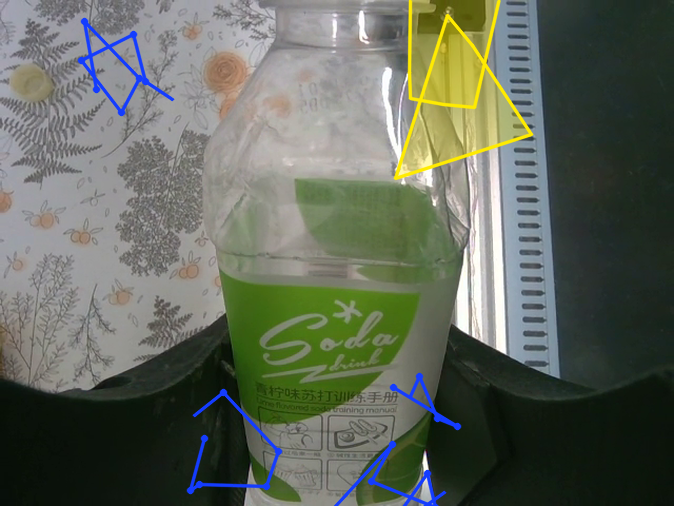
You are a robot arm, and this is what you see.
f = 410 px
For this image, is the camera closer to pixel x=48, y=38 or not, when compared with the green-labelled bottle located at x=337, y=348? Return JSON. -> {"answer": false}
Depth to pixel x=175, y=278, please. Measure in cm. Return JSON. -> {"answer_cm": 34}
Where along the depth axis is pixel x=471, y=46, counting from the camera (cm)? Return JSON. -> {"answer_cm": 37}
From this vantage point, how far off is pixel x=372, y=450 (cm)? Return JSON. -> {"answer_cm": 10}
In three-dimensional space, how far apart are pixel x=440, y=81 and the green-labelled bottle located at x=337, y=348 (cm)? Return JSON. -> {"answer_cm": 34}
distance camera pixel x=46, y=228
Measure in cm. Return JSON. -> {"answer_cm": 34}
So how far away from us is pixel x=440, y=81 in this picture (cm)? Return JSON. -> {"answer_cm": 36}
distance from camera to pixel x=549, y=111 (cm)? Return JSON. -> {"answer_cm": 36}
